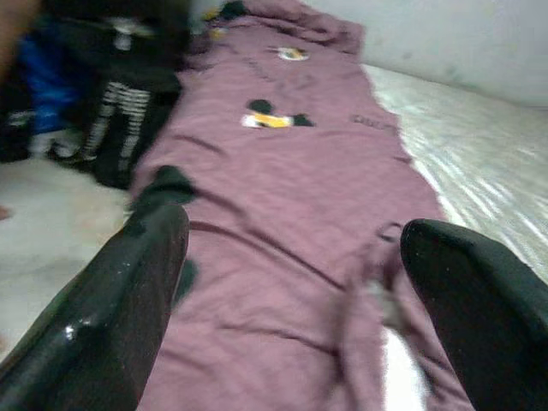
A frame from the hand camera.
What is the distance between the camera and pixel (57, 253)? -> 806 mm
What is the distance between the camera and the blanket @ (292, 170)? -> 499 mm
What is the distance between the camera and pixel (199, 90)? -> 687 mm
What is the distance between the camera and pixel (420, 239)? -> 93 mm
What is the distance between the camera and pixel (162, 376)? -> 221 mm
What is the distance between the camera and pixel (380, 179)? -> 544 mm
